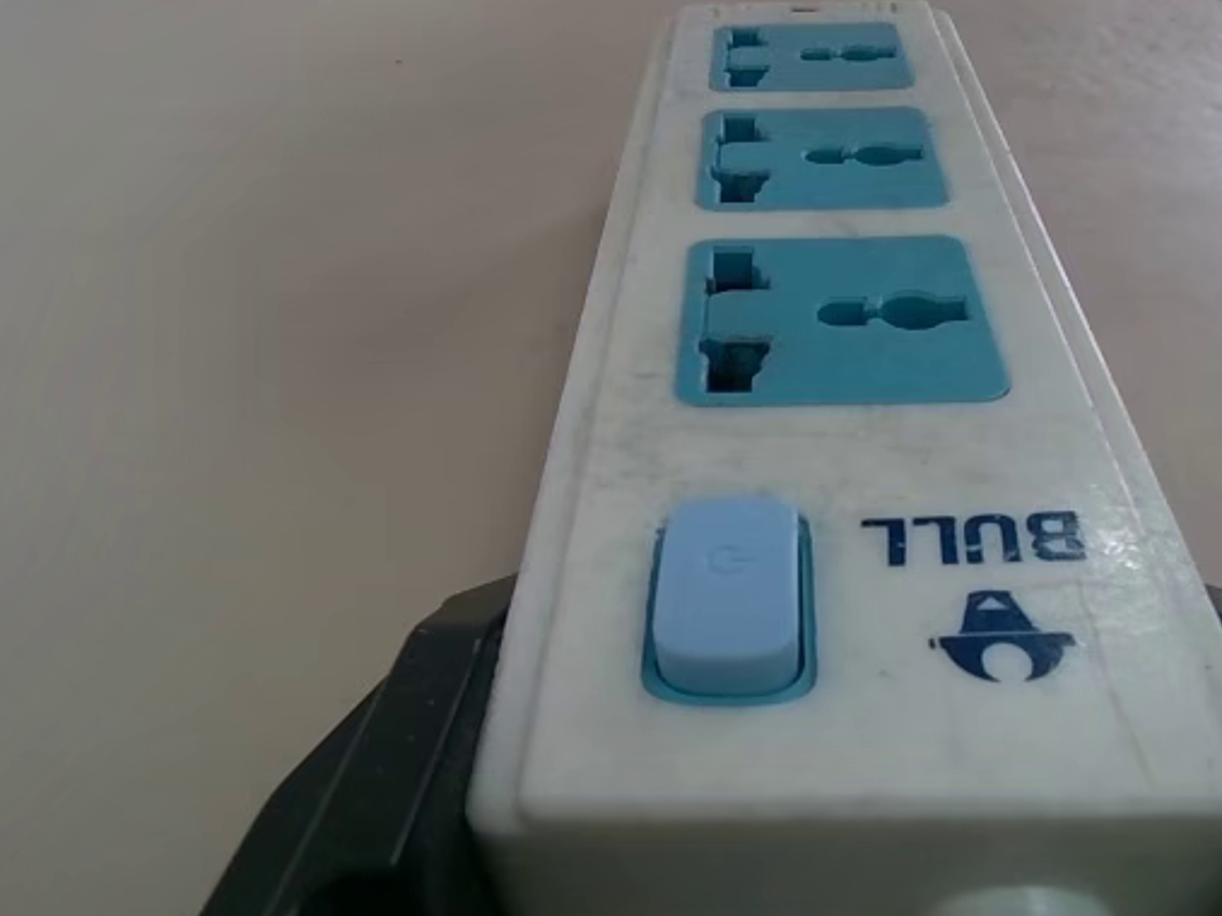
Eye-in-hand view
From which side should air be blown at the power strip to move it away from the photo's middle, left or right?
left
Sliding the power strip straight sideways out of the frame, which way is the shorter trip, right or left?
right
